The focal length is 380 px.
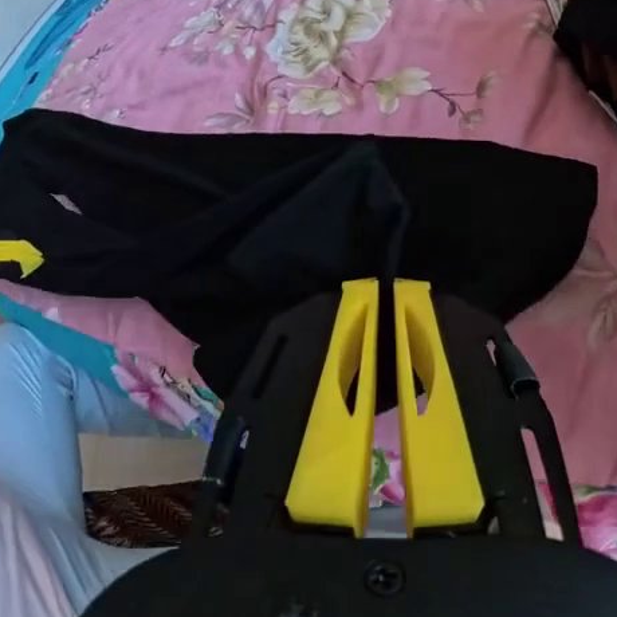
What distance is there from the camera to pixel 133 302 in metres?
0.39

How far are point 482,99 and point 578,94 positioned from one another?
95 mm

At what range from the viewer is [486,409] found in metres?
0.07

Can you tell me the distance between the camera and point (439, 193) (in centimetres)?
25.9

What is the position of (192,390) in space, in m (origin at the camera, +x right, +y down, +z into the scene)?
(-0.116, 0.080, 0.365)

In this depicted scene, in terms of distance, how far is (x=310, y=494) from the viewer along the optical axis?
0.07 metres

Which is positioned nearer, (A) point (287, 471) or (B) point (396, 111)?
(A) point (287, 471)

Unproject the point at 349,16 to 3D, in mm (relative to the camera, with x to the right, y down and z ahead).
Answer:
(34, -352, 374)

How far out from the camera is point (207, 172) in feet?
1.21

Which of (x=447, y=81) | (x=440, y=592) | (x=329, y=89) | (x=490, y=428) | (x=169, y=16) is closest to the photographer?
(x=440, y=592)

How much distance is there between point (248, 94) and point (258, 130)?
3.16 inches

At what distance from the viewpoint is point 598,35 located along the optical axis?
7.48 inches

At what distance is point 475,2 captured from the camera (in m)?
0.31

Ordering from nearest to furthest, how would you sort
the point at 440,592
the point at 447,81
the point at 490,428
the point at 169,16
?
the point at 440,592 → the point at 490,428 → the point at 447,81 → the point at 169,16

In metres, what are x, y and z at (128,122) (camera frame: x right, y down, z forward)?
(-0.276, -0.262, 0.491)

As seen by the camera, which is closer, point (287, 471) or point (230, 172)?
point (287, 471)

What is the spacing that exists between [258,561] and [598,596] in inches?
2.02

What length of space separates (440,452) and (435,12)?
45.1cm

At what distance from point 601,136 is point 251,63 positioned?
1.365ft

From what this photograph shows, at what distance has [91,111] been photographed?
54.3cm

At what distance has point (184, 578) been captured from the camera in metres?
0.05

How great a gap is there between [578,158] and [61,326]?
0.61m
